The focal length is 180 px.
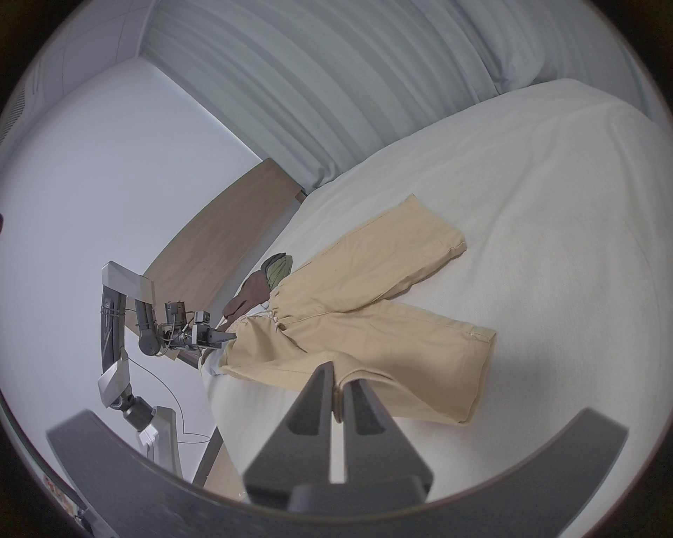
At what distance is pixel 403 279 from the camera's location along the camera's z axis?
0.785 feet

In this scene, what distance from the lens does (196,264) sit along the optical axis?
880mm

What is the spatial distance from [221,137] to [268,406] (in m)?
1.712

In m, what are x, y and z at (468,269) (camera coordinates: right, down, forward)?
(0.165, -0.001, 0.195)

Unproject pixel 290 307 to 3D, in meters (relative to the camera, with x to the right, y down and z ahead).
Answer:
(-0.097, 0.082, 0.385)

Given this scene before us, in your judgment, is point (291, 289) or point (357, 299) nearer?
point (357, 299)

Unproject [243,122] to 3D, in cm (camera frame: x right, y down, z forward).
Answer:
(-69.1, -110.7, 103.9)

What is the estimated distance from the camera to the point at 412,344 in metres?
0.187

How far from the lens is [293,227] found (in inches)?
39.75

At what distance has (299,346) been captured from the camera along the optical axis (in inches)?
12.34

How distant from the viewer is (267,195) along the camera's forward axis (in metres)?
1.249

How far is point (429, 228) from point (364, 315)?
178 millimetres

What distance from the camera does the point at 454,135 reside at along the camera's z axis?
0.471 meters

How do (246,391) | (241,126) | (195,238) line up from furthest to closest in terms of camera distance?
1. (241,126)
2. (195,238)
3. (246,391)

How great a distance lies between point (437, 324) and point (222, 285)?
109.5 cm

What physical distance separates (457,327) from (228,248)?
117.2 centimetres

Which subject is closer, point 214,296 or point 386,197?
point 386,197

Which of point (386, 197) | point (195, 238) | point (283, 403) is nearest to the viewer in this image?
point (283, 403)

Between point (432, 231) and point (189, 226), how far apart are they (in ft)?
3.962

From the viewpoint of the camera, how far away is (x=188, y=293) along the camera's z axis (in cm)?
82.1

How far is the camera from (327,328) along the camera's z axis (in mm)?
295

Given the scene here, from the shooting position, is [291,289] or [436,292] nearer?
[436,292]

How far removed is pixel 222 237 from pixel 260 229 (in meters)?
0.267
